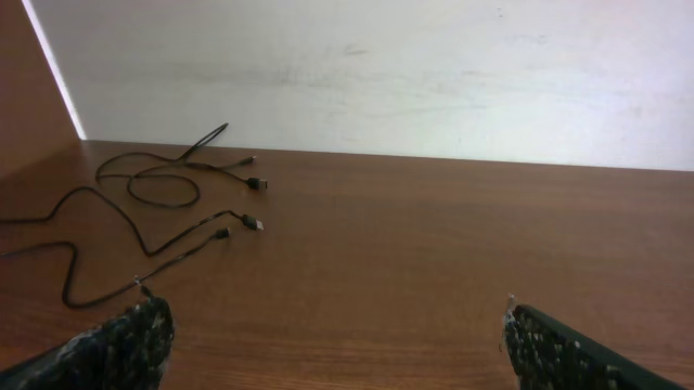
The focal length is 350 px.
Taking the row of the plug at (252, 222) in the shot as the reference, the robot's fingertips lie below it.
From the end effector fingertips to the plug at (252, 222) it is 34.2 cm.
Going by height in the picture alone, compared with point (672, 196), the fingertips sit lower.
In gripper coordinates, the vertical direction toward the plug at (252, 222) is down.
